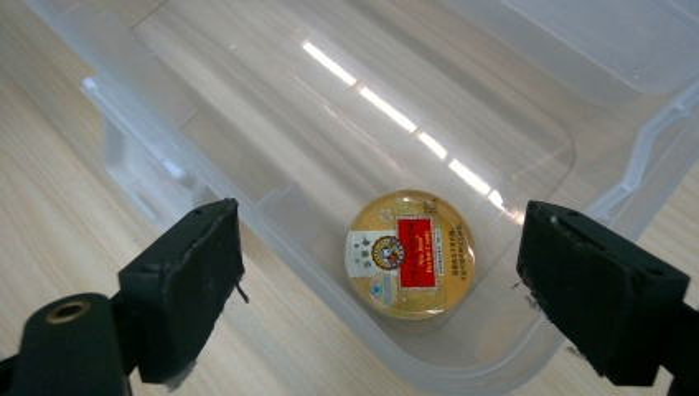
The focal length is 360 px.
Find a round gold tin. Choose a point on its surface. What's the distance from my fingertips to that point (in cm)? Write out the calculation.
Where the fingertips would meet: at (377, 218), depth ≈ 11.2 cm
Round gold tin: at (409, 253), depth ≈ 18.8 cm
Forward = object depth - fingertip depth = 18.8 - 11.2 = 7.6 cm
Right of the fingertips ≈ 2.3 cm
Down from the fingertips ≈ 2.3 cm
Distance = √(forward² + right² + down²) = √(7.6² + 2.3² + 2.3²) = 8.3 cm
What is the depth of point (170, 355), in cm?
6.5
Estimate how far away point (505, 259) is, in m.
0.217
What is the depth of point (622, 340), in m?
0.065
